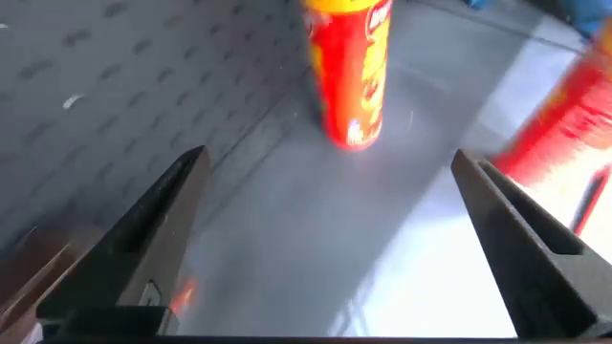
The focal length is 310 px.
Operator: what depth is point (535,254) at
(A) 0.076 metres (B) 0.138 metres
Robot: A
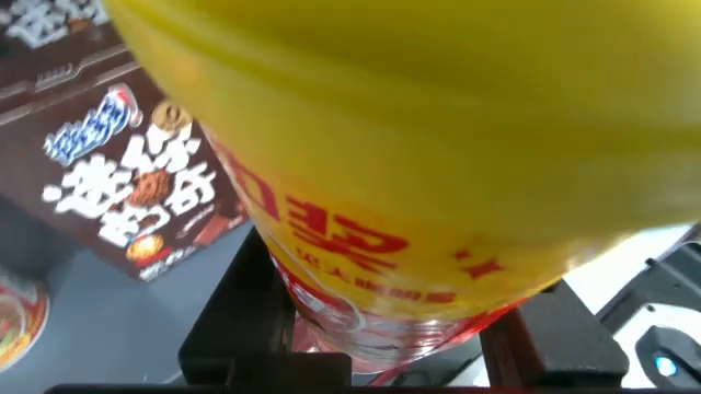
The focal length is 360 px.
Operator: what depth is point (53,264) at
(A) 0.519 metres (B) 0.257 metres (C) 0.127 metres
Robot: B
